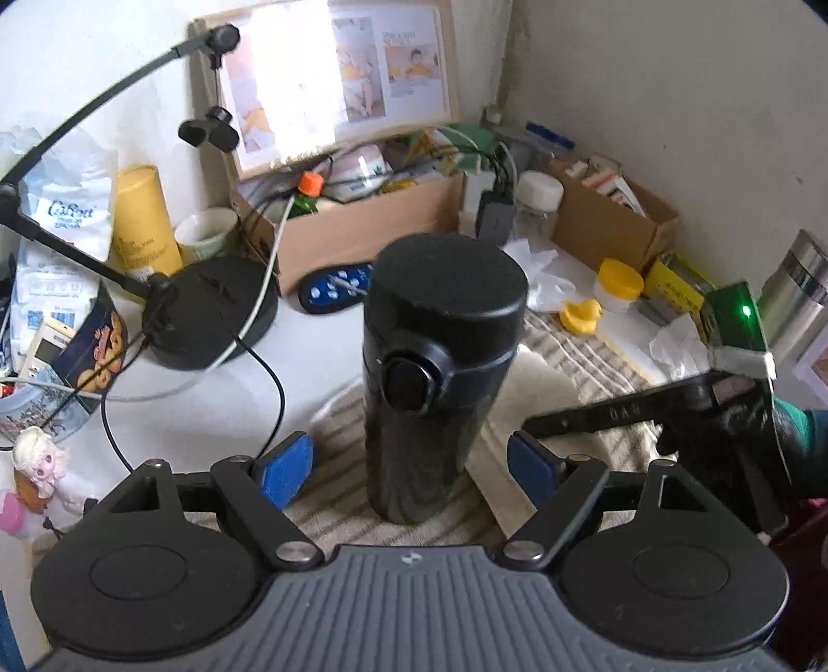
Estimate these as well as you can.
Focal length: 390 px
Query: In a depth map from this camera where larger values mean farther, would the yellow-lidded jar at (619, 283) have a smaller value than the round black lid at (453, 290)?
Result: no
Query: Excluding the object nearer the right edge of the view, which one remains, the yellow-lidded jar or the round black lid?
Result: the round black lid
Query: Suppose the yellow-lidded jar is moved to where the round black lid now sits. Which way does it go in the image, right or left?
Result: left
Query: A helper must lay a rope straight from the camera to one object. Which requires the longest rope, the yellow-lidded jar or the round black lid?
Result: the yellow-lidded jar
